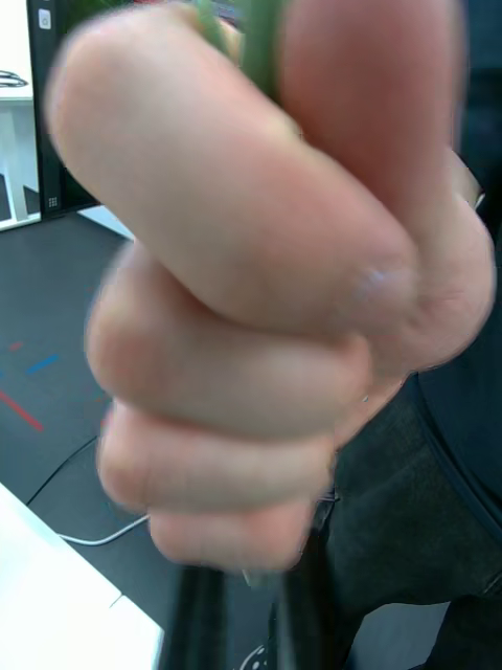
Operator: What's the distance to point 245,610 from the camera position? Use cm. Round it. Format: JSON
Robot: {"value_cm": 107}
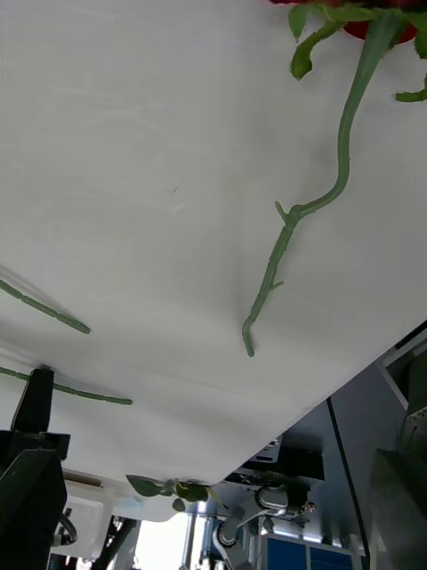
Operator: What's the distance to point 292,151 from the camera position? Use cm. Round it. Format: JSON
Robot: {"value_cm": 17}
